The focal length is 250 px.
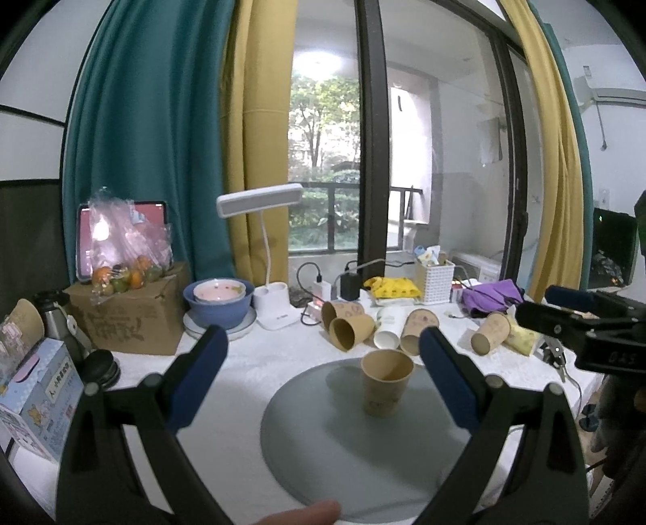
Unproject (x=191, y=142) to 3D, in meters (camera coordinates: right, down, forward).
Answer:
(-0.300, -0.275, 0.467)

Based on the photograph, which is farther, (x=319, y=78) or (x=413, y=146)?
(x=413, y=146)

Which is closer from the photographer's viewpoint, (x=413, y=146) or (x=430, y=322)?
(x=430, y=322)

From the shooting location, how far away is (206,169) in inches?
18.33

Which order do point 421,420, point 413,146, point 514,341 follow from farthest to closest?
point 413,146 → point 514,341 → point 421,420

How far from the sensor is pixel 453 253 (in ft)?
3.03

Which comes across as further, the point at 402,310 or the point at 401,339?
the point at 402,310

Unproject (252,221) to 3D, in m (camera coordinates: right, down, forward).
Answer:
(-0.156, -0.090, 0.549)

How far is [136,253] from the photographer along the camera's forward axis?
42.6 cm

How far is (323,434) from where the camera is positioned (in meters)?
0.27

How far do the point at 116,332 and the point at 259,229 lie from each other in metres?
0.40

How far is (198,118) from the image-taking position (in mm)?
426

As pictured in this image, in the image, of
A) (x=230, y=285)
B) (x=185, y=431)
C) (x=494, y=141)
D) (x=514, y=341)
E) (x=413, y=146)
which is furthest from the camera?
(x=494, y=141)

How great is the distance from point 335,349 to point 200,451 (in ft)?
1.07

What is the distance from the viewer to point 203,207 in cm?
50.8

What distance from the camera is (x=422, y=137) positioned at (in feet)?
2.38

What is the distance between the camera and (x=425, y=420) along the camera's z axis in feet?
0.92

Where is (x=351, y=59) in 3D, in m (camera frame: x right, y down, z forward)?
(0.102, -0.676, 0.619)

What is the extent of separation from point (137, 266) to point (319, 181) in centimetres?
54.5

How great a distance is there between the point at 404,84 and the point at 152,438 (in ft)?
3.12

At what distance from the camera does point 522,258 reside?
1.00 meters

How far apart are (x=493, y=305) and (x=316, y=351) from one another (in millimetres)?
490

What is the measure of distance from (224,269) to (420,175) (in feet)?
2.26
